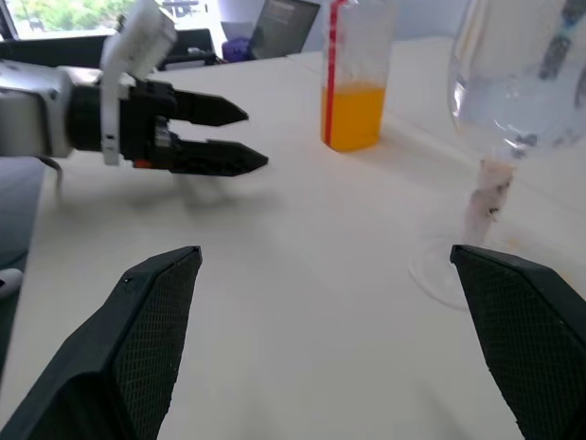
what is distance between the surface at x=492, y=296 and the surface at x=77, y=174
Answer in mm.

358 mm

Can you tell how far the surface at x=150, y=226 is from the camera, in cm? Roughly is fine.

28 cm

